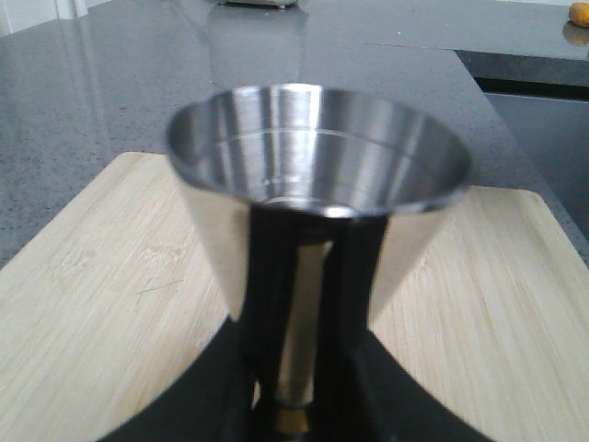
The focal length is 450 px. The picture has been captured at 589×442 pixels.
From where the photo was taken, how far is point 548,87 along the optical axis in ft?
2.28

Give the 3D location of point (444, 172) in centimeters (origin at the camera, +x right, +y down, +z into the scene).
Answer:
(2.7, -0.5, 8.2)

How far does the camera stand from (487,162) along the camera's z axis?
367 millimetres

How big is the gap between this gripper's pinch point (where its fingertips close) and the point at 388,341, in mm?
79

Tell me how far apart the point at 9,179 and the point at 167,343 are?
20.6cm

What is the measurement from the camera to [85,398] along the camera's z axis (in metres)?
0.16

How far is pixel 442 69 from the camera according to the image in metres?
0.59

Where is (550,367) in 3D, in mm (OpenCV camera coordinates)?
(97, 63, 174)

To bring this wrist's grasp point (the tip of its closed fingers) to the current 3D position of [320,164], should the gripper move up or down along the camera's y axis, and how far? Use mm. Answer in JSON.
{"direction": "up", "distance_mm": 41}

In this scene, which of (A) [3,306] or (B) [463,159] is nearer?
(B) [463,159]

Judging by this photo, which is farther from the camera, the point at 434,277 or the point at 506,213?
the point at 506,213

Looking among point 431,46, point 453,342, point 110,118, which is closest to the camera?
point 453,342

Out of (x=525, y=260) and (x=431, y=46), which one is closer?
(x=525, y=260)

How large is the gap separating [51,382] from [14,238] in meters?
0.12

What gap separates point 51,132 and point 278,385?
36.6 centimetres

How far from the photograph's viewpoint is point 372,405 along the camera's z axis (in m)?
0.07

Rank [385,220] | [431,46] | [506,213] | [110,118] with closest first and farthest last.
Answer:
[385,220] < [506,213] < [110,118] < [431,46]

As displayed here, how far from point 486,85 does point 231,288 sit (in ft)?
2.40

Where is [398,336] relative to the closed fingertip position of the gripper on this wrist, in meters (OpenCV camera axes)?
(0.042, 0.021, 0.068)

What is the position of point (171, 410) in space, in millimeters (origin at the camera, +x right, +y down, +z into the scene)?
(-16, 28, 61)

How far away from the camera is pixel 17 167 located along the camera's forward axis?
0.32 m

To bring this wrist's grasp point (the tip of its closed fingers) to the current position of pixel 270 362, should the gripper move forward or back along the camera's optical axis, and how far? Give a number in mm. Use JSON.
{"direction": "back", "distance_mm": 46}

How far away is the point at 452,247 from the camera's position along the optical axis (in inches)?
9.32

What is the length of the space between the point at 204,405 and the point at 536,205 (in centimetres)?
26.4

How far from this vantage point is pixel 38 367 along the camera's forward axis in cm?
16.5

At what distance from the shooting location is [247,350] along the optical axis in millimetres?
74

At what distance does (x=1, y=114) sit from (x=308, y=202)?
15.82 inches
